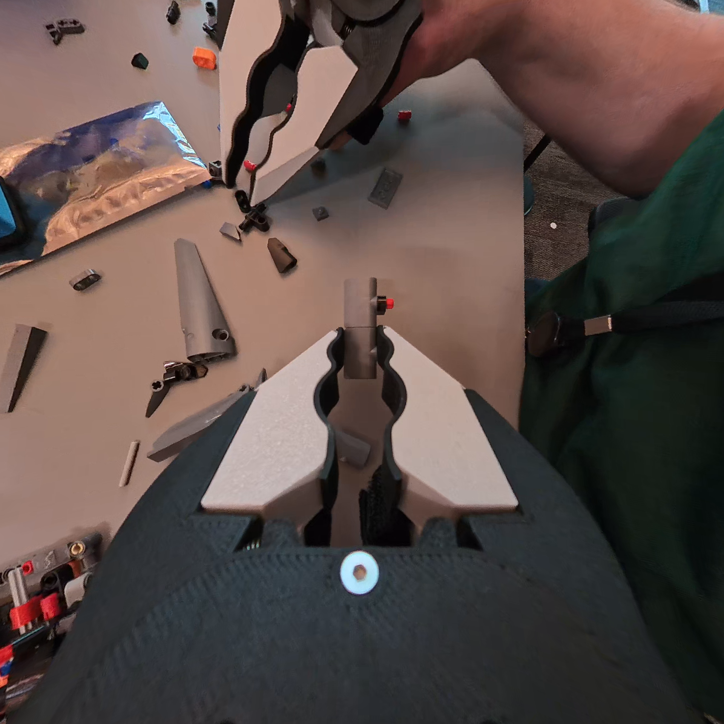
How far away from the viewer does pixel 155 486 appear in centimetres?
6.7

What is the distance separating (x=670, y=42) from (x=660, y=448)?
0.234 meters

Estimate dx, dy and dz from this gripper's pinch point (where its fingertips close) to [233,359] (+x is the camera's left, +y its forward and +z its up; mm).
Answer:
(81, 39, -14)

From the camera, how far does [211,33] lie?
0.231m

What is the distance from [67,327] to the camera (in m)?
0.181

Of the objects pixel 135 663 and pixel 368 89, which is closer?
pixel 135 663

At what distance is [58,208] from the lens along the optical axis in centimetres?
19.0

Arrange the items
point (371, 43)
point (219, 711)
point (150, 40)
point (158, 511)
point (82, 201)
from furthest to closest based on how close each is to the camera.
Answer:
point (150, 40)
point (82, 201)
point (371, 43)
point (158, 511)
point (219, 711)

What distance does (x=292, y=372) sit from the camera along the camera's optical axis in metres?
0.102

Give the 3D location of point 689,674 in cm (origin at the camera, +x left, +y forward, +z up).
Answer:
(-16.4, 15.2, -15.6)

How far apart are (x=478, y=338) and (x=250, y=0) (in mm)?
220

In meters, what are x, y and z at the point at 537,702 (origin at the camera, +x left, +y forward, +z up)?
(-0.022, 0.037, -0.042)

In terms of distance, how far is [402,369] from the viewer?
0.104 m

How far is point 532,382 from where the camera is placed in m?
0.211

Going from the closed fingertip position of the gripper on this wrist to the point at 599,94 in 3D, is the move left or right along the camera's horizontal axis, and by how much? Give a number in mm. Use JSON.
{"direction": "right", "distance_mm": 155}

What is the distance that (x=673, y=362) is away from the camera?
142mm

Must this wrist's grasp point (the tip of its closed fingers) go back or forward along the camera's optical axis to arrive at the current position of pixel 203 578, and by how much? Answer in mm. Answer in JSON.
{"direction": "back", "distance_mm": 103}

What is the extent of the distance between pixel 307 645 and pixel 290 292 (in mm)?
189

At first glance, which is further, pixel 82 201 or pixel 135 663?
pixel 82 201

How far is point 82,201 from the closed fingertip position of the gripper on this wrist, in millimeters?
199

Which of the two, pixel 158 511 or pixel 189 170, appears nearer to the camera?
pixel 158 511

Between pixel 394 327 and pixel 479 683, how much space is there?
0.183 metres

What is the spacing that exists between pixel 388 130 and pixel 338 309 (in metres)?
0.157

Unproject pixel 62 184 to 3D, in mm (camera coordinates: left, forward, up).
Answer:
(190, 192, 112)

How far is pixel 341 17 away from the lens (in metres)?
0.140

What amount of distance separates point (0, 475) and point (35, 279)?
0.369 feet

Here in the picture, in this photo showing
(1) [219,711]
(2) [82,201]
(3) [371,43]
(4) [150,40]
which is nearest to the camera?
(1) [219,711]
